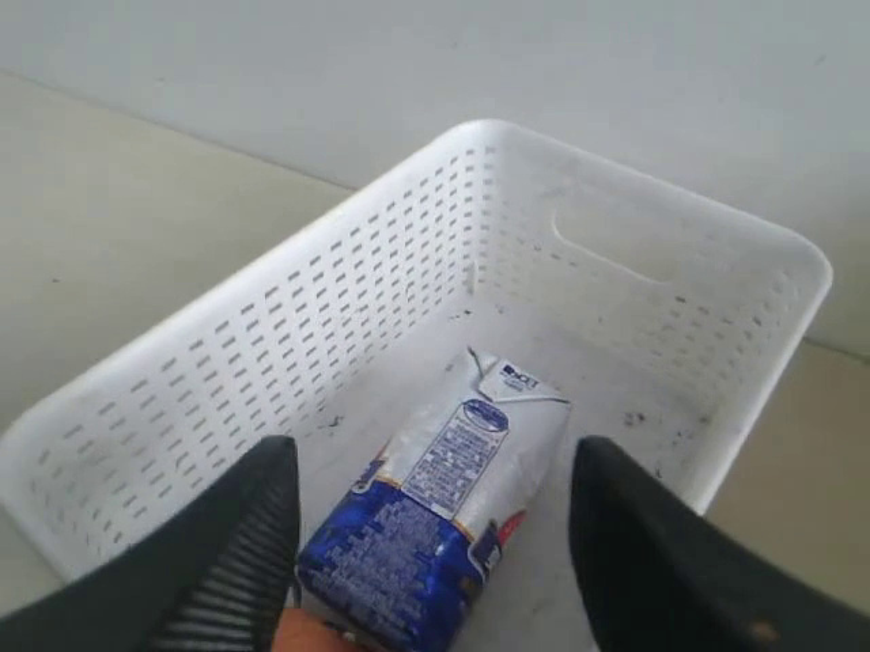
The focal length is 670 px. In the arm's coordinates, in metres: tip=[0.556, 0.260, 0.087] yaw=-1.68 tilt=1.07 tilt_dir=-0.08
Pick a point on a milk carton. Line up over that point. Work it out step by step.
Milk carton: pixel (435, 511)
Going straight down, the gripper lands at: (445, 617)
Offset right in the image: about -0.003 m
Offset up in the image: about 0.027 m
Image right, in the arm's axes = (cos(yaw), sin(yaw)) = (cos(-1.68), sin(-1.68)) = (-0.109, -0.994)
Image up, in the arm's axes = (-sin(yaw), cos(yaw)) = (0.994, -0.109)
Move = offset right * image right + offset up * image up = -0.003 * (-0.109, -0.994) + 0.027 * (0.994, -0.109) = (0.027, 0.000) m
Target = tip + move = (0.556, 0.260) + (0.027, 0.000) = (0.583, 0.260) m
Distance to move = sqrt(0.027^2 + 0.000^2) = 0.027 m
Lined up before moving (within 0.02 m)? 0.027 >= 0.02, so no
